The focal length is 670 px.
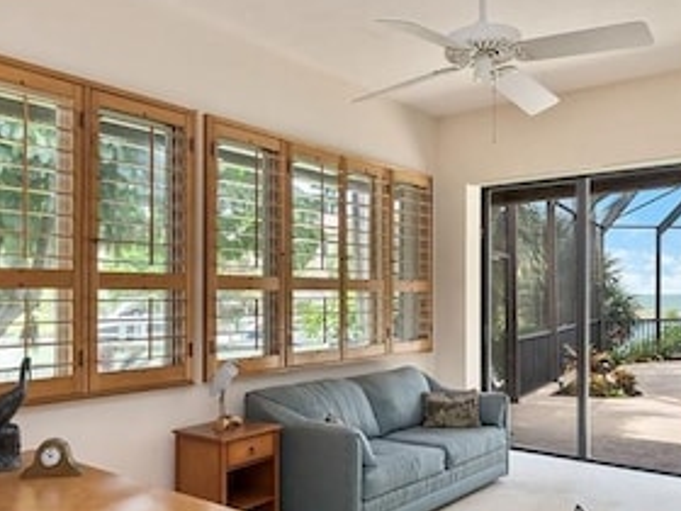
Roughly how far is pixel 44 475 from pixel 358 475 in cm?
165

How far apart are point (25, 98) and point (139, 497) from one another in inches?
79.9

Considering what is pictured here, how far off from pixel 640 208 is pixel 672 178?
0.32 m

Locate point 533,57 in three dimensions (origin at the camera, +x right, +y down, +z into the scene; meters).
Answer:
(0.87, -0.88, 3.01)

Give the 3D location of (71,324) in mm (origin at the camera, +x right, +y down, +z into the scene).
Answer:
(-1331, 355, 3355)

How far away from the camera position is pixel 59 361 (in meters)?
3.31

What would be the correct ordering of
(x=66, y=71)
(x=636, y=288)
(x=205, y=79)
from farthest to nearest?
(x=636, y=288)
(x=205, y=79)
(x=66, y=71)

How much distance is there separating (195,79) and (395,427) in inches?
108

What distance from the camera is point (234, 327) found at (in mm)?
4200

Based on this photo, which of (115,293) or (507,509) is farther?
(507,509)

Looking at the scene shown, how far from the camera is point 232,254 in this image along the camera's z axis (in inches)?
165

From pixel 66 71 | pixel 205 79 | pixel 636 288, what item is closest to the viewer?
pixel 66 71

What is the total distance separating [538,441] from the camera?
19.3 feet

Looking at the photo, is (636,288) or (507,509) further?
(636,288)

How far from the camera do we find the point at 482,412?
498 centimetres

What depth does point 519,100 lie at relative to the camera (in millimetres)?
3610

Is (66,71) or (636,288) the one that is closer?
(66,71)

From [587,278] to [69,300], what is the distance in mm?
4072

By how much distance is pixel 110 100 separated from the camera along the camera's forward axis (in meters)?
3.57

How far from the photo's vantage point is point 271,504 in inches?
152

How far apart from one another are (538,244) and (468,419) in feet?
6.26

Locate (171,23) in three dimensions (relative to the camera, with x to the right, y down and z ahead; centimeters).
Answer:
(-96, -132, 395)

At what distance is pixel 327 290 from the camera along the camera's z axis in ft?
16.0
